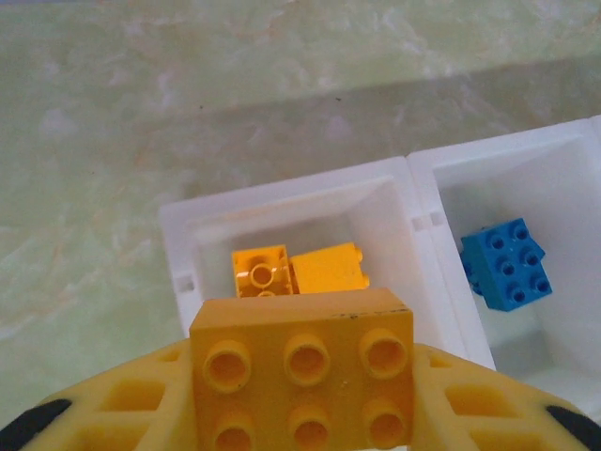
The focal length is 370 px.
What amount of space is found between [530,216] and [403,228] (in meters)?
0.130

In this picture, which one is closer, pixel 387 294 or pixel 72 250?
pixel 387 294

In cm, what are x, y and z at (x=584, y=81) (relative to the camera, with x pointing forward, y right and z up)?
(32.2, 25.0, 12.7)

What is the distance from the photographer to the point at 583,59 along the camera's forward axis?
326 millimetres

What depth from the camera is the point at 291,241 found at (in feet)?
0.792

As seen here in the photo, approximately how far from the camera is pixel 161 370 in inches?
2.95

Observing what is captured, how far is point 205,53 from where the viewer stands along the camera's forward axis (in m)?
0.258

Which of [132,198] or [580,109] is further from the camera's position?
[580,109]

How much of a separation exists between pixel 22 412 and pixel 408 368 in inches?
8.89

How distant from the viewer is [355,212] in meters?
0.231

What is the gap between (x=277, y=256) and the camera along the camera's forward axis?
220 millimetres

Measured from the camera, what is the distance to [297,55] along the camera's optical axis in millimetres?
271

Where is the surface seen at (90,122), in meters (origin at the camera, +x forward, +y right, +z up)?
(0.234, -0.134, 0.066)

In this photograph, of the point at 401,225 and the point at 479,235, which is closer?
the point at 401,225

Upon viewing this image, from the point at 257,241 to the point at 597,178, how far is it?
20.1 centimetres

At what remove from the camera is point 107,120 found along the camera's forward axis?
23.6 centimetres

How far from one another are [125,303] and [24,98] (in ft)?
0.471

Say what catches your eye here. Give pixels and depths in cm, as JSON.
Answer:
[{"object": "orange-yellow lego", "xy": [302, 368], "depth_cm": 7.4}]
